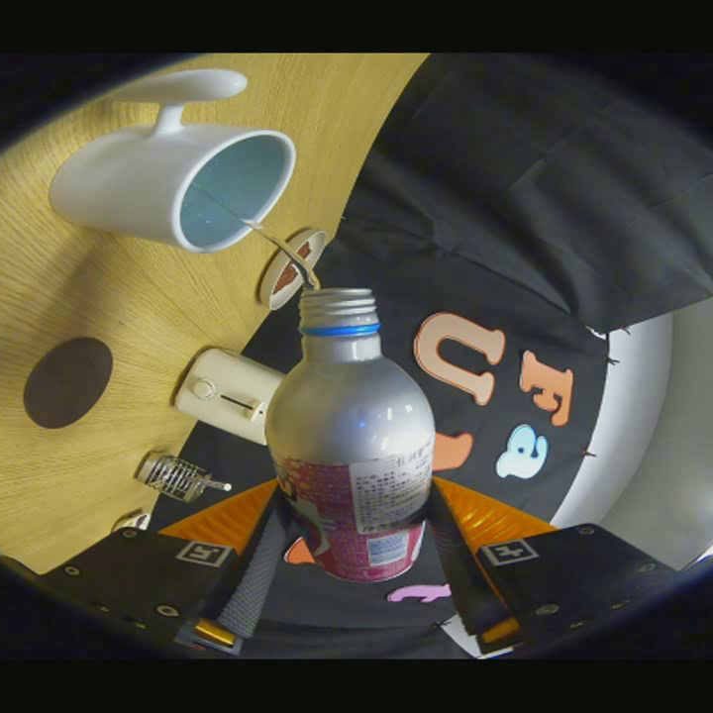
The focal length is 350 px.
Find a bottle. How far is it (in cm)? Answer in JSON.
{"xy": [352, 429], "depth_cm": 9.8}
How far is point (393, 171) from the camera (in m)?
0.776
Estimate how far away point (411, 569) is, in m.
0.689
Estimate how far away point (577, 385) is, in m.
1.139
